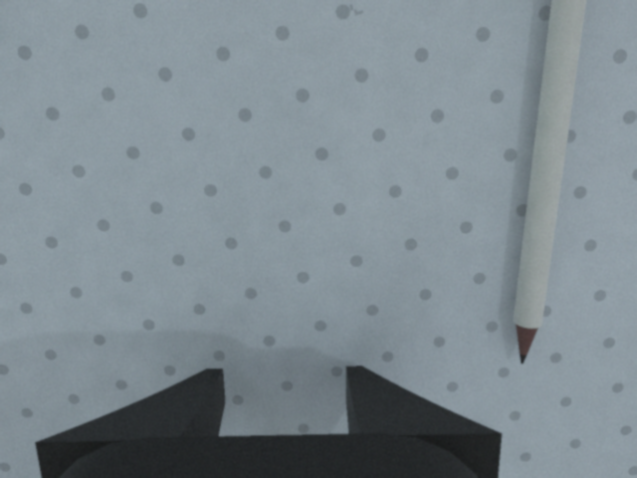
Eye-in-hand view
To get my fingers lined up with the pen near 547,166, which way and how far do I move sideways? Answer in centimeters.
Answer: right 6.9 cm
